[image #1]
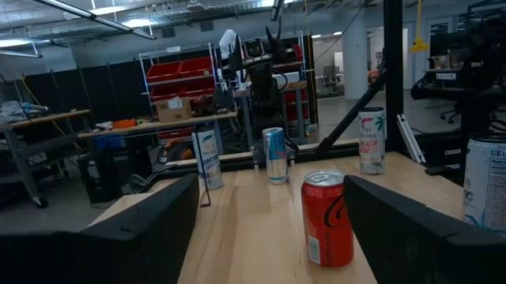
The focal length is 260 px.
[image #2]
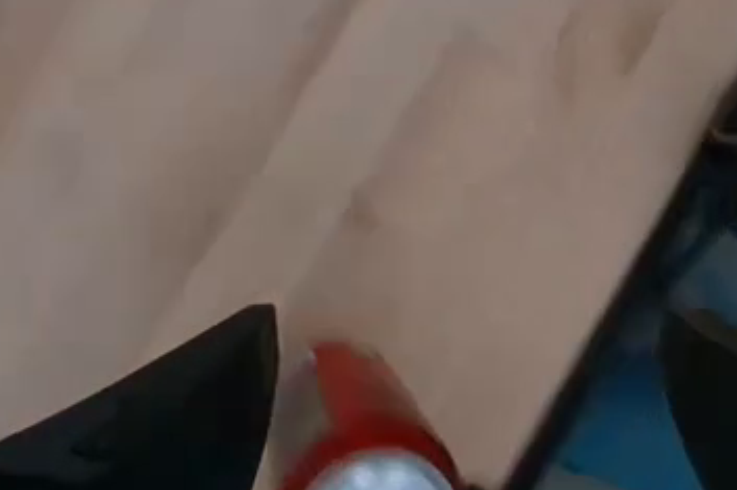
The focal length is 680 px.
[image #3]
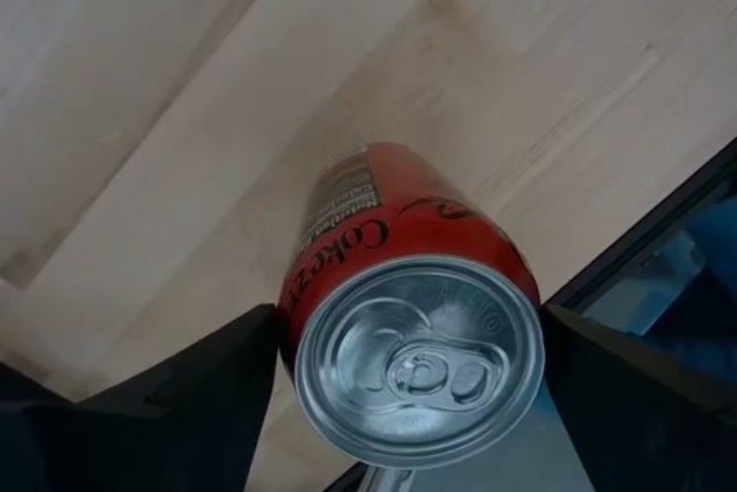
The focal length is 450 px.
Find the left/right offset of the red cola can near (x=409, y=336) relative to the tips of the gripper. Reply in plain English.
Centering the tool tip on the red cola can near (x=409, y=336) calls for a sideways translation of 0.3 cm to the left.
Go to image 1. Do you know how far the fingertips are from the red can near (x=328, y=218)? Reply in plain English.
The separation between the fingertips and the red can near (x=328, y=218) measures 23.1 cm.
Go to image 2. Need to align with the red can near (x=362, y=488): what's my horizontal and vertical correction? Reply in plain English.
To aim the arm at the red can near (x=362, y=488), jog it 3.0 cm to the left and 10.1 cm down.
